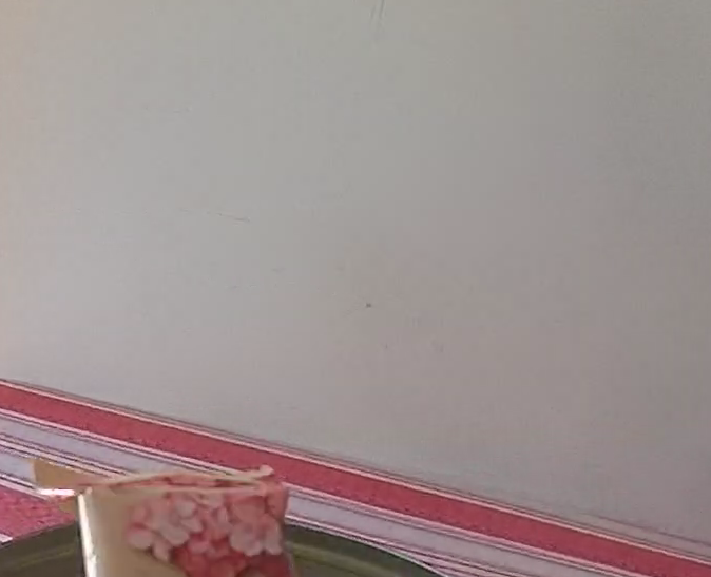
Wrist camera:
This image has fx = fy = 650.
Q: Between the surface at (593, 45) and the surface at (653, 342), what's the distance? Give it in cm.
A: My estimate is 24.8 cm.
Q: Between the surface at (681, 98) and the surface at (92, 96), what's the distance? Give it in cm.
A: My estimate is 49.9 cm.
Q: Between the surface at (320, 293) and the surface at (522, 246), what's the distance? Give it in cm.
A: My estimate is 17.1 cm.
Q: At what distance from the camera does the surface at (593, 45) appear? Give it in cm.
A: Depth: 48.7 cm.
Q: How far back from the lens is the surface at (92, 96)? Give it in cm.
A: 52.0 cm or so.
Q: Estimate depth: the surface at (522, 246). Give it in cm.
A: The depth is 51.5 cm.
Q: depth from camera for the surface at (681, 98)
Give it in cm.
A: It's about 48.7 cm away.
